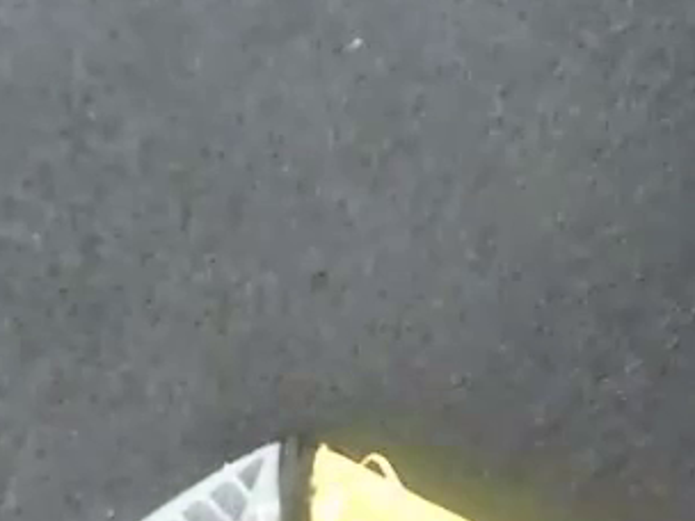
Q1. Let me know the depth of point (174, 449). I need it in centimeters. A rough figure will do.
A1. 13 centimeters.

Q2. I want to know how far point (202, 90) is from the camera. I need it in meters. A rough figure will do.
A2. 0.13 meters.

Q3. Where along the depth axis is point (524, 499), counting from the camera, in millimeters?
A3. 148 millimeters.

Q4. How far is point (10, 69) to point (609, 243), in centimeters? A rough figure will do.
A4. 8 centimeters.

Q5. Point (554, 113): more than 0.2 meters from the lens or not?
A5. No.

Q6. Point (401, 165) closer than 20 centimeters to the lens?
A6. Yes.

